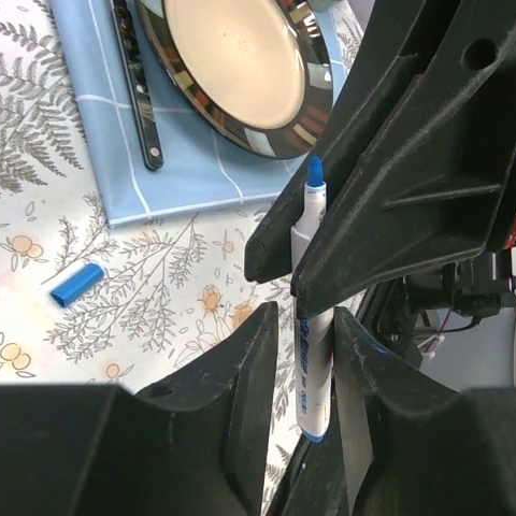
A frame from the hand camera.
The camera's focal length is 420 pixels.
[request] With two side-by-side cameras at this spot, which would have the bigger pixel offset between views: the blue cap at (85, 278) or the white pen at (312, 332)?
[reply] the white pen
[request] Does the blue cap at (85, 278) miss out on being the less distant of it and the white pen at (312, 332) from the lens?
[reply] yes
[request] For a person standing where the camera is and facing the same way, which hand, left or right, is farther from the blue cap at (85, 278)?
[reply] right
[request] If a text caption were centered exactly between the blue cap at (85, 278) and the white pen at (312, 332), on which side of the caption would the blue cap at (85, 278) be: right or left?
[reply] left
